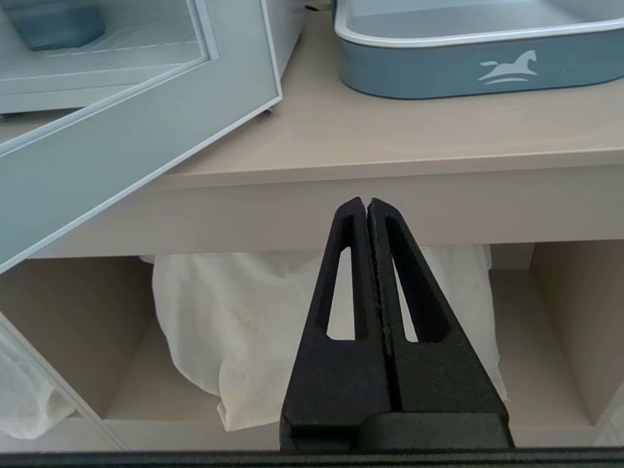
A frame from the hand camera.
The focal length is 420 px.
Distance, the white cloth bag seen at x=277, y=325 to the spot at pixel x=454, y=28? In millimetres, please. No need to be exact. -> approx. 498 millimetres
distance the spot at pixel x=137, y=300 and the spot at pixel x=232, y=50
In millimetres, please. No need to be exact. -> approx. 642 millimetres
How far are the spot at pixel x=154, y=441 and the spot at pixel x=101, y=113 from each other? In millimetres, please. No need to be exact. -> approx. 691 millimetres
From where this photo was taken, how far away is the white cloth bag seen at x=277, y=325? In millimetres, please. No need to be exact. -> approx. 651 millimetres
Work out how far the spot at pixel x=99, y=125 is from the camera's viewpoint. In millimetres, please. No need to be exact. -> approx. 292 millimetres
